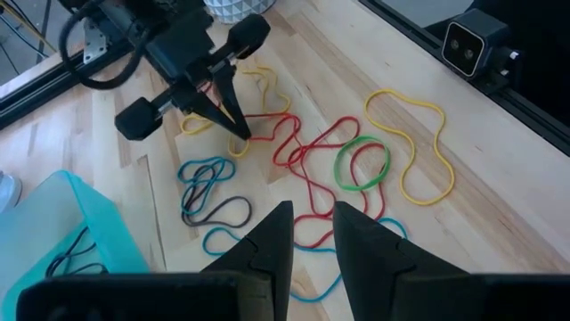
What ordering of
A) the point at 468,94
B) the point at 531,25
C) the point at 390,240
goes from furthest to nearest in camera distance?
the point at 531,25 → the point at 468,94 → the point at 390,240

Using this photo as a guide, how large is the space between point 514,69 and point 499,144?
0.069m

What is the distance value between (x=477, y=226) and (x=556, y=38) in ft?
0.713

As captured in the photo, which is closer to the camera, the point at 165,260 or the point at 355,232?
the point at 355,232

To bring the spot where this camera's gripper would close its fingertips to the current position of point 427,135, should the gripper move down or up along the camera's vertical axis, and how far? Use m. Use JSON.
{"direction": "up", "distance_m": 0.045}

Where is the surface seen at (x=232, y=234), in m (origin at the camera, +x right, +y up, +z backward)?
(-0.056, -0.071, -0.289)

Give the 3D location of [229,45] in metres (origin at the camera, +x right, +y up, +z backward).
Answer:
(-0.062, 0.125, -0.308)

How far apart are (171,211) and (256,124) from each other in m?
0.141

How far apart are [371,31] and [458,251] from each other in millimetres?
280

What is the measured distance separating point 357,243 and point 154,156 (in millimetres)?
364

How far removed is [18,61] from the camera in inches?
112.08

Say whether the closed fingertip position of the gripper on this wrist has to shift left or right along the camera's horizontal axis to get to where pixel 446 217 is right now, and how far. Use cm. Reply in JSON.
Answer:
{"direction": "right", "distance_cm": 12.0}

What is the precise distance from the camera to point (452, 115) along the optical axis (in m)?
0.277

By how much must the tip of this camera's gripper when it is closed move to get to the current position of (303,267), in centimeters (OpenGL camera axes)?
(0.4, -7.2, -14.2)

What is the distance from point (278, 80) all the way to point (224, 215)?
187mm

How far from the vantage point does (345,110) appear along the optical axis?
1.053 ft

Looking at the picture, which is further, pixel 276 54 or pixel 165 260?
pixel 276 54

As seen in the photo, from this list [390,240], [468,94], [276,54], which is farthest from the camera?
[276,54]

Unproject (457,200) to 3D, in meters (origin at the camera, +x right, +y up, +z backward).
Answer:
(0.142, -0.031, -0.239)

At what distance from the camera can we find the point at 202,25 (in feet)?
0.809

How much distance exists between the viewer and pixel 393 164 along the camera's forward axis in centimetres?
27.1

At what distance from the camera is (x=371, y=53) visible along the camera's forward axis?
350 mm

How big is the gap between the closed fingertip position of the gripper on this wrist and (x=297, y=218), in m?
0.168

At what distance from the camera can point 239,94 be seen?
0.388 meters

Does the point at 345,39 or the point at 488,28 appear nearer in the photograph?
the point at 488,28

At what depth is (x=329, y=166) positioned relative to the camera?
0.959 ft

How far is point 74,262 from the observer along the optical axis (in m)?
0.335
